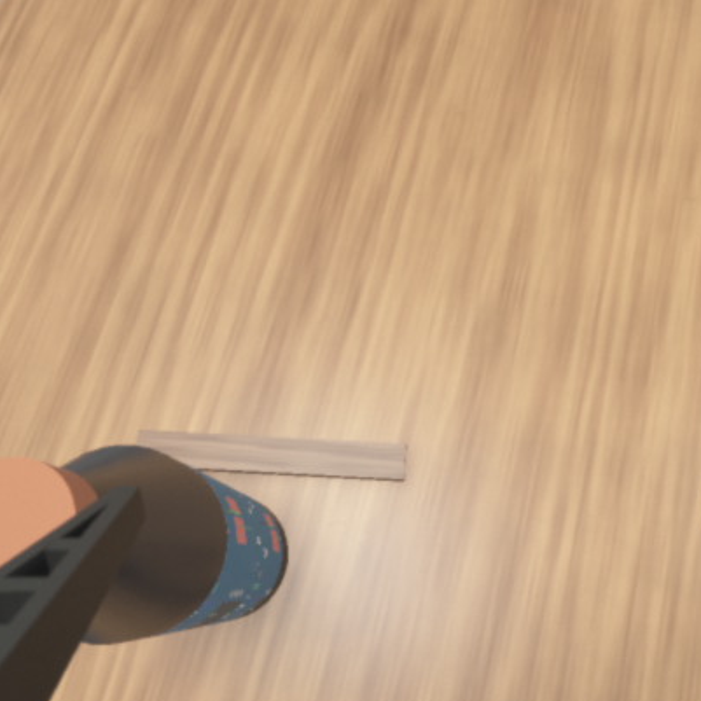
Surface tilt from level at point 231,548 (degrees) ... 90
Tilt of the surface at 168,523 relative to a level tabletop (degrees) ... 65
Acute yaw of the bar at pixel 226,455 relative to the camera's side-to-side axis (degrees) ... 5
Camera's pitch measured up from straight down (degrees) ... 21
